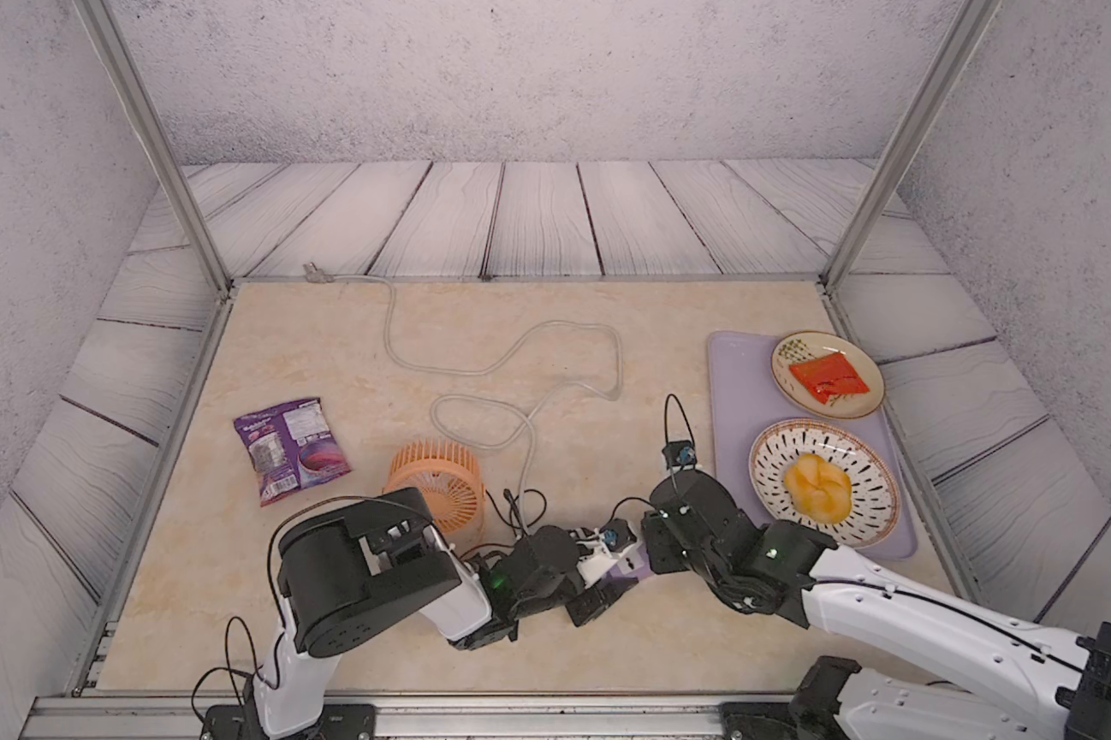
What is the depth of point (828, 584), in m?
0.548
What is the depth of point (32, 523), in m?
0.761
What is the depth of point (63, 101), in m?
0.829
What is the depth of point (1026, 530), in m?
0.832
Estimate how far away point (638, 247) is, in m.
1.215
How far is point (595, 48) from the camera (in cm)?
93.7
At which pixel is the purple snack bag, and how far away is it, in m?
(294, 446), 0.969 m
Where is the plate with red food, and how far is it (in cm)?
(827, 375), 105.9 cm
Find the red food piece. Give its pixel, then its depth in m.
(828, 376), 1.059 m
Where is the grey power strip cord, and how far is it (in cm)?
(464, 414), 104.5 cm
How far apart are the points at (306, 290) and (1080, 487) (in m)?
1.173
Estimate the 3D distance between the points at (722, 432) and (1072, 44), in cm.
63.7
